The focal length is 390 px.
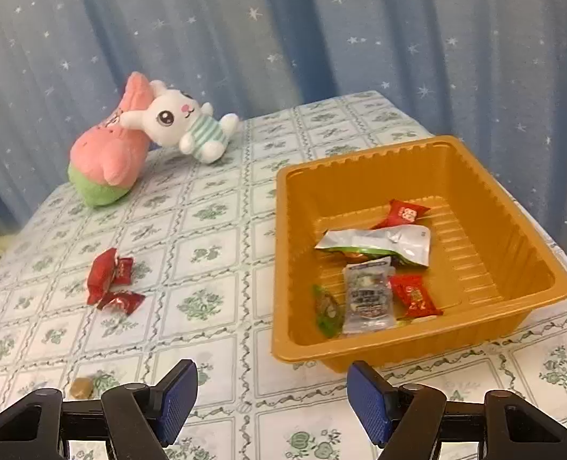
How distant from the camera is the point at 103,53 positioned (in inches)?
36.67

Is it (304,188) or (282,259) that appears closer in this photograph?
(282,259)

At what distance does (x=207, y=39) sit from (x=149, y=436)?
3.122 feet

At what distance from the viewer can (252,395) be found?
0.982ft

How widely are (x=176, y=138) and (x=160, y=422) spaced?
0.625 meters

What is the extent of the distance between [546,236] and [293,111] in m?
0.601

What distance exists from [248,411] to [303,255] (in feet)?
0.491

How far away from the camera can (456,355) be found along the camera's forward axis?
0.279 meters

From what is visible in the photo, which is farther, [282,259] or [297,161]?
[297,161]

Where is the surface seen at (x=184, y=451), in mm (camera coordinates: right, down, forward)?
(-77, 169, 269)

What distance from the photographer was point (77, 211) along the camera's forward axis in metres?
0.708

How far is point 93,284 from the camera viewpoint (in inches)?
17.74

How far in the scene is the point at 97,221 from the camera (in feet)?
2.098

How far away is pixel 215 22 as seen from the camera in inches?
32.86

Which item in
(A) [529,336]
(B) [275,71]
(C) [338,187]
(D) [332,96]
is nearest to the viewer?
(A) [529,336]

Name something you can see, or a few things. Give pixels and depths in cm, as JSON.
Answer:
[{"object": "dark red candy", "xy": [122, 301], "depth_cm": 42.6}, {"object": "white bunny plush", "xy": [183, 122], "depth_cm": 65.1}, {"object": "orange tray", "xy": [536, 245], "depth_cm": 26.2}, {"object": "red packet", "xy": [103, 273], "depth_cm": 44.8}]

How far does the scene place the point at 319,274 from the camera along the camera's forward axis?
0.393 meters

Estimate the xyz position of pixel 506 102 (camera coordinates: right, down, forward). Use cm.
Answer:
(51.3, -30.8, 79.5)
